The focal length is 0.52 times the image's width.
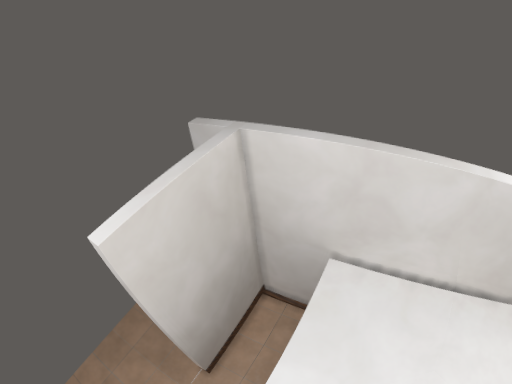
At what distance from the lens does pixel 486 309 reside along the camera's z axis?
959 mm

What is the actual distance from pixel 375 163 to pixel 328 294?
0.71m

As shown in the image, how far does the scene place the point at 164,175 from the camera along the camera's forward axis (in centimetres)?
100.8

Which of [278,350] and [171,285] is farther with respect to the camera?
[278,350]

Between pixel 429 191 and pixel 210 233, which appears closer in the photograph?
pixel 429 191

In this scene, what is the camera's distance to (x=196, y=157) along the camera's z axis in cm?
109.5

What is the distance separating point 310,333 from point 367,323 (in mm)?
287

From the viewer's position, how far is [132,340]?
1809 millimetres

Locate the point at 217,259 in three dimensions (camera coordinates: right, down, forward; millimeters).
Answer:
(-208, 365, 1386)

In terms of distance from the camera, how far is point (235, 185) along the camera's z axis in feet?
4.54

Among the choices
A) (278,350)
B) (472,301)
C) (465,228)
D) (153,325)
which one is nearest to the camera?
(465,228)

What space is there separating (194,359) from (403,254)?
137.0 centimetres

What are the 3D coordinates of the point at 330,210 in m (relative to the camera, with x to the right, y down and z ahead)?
(0.379, 0.094, 1.307)

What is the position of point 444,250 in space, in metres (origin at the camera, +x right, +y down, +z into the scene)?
(0.941, 0.292, 1.064)

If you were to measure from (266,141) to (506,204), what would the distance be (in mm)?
1169

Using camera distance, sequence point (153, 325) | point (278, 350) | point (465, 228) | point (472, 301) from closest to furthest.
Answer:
point (465, 228), point (472, 301), point (278, 350), point (153, 325)

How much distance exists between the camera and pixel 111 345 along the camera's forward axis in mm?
1758

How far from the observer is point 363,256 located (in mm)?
1371

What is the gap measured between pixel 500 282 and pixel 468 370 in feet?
1.71

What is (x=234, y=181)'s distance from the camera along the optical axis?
136.5cm

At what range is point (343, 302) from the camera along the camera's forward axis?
1217mm

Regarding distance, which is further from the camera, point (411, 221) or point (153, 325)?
point (153, 325)

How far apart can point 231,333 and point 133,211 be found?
138.1cm
